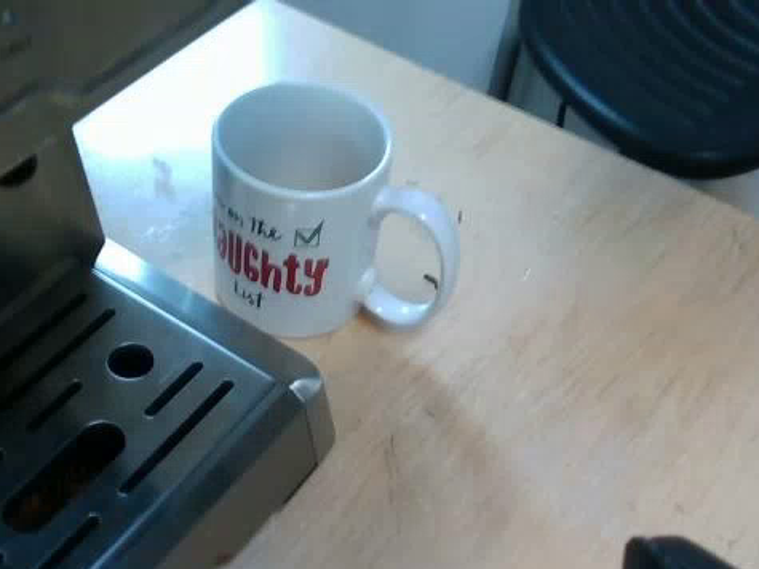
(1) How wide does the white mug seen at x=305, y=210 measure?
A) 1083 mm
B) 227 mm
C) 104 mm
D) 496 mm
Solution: C)
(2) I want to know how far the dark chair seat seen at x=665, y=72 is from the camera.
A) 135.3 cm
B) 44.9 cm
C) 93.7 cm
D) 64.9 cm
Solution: C)
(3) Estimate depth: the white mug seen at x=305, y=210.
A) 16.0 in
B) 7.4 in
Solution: A)
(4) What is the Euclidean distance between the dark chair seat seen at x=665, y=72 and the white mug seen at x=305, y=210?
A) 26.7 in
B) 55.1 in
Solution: A)
